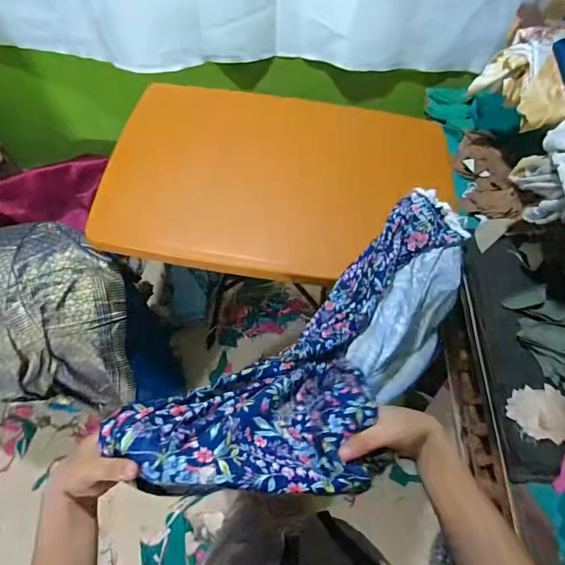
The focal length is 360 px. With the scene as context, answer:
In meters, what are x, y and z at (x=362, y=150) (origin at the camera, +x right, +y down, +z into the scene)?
(0.185, -0.304, 0.835)

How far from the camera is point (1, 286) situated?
778 mm

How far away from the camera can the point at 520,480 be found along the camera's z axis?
662 millimetres

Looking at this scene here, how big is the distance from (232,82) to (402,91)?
57.3 cm

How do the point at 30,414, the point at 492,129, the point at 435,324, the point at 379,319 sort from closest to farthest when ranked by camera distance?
the point at 379,319, the point at 435,324, the point at 492,129, the point at 30,414

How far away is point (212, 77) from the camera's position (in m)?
1.17

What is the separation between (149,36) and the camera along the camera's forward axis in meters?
1.03

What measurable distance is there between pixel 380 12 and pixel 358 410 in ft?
3.43

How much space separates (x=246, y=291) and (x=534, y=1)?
1186 millimetres

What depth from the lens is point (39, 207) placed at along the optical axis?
1395 mm

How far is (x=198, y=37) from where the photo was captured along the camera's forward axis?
3.501 ft

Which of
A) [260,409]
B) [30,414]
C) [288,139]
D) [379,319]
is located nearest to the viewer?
[260,409]

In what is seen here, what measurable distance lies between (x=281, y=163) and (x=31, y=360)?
0.71 m

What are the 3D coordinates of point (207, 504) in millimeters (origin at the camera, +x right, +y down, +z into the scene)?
(-234, 688, 1125)

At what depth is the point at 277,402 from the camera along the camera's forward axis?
460 mm

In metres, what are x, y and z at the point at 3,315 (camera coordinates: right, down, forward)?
(-0.582, 0.069, 0.755)

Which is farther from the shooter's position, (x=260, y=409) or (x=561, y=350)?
(x=561, y=350)

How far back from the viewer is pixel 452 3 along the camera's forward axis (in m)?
0.93

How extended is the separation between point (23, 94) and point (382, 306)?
5.392ft

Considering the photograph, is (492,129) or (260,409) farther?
(492,129)

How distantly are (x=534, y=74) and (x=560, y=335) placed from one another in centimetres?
51.3

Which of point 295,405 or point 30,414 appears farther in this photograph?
point 30,414

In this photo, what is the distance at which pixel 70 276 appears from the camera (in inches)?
32.02
